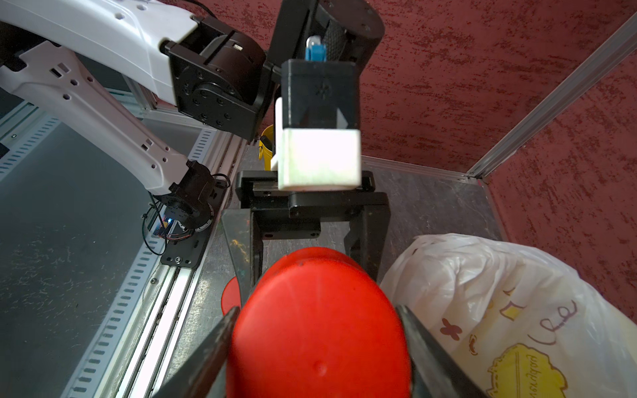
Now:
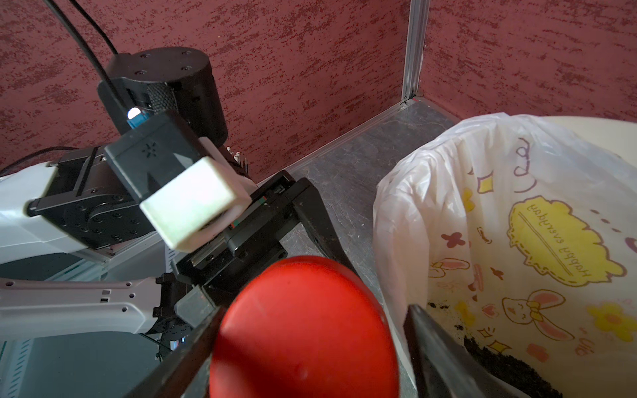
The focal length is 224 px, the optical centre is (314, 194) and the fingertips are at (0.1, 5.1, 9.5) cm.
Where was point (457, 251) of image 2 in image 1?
[444, 339]
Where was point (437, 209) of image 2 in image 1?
[461, 299]
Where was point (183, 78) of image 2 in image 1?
[360, 36]
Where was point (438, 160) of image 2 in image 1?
[494, 264]
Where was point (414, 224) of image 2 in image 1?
[442, 298]
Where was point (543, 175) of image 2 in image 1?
[566, 344]
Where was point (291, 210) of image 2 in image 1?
[356, 211]
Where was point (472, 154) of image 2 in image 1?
[522, 281]
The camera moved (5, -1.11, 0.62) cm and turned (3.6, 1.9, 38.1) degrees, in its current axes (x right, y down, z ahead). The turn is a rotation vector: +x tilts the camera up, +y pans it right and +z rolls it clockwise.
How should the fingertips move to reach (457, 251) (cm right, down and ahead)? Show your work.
Match in image 1: (444, 339)
Lens distortion: small, but non-square pixels can throw off triangulation
Estimated depth ≈ 24.2 cm
Right of the camera ≈ 15.5 cm
Down from the camera ≈ 5.8 cm
Offset = (right, down, depth) - fingertips = (15.5, 5.8, 24.2) - (0.1, 5.1, 9.5) = (15.4, 0.7, 14.7) cm
Between the fingers? no
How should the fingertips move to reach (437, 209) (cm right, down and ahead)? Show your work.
Match in image 1: (461, 299)
Lens distortion: small, but non-square pixels can throw off triangulation
Estimated depth ≈ 20.9 cm
Right of the camera = (x - centre x) * depth / focal length = (437 - 314) * 20.9 / 224 = 11.5 cm
Down from the camera = (y - centre y) * depth / focal length = (209 - 194) * 20.9 / 224 = 1.4 cm
Offset = (right, down, depth) - fingertips = (11.5, 1.4, 20.9) - (0.1, 5.1, 9.5) = (11.4, -3.7, 11.4) cm
Between the fingers? no
